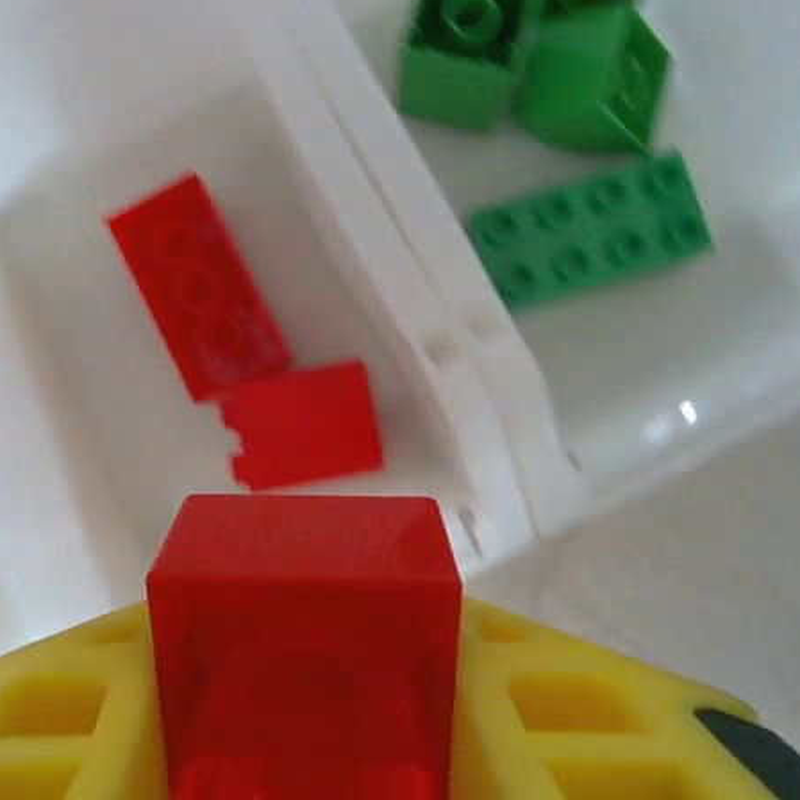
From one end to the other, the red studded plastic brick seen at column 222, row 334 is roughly 62 mm.
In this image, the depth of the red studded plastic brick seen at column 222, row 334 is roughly 209 mm.
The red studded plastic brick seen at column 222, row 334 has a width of 31 mm.
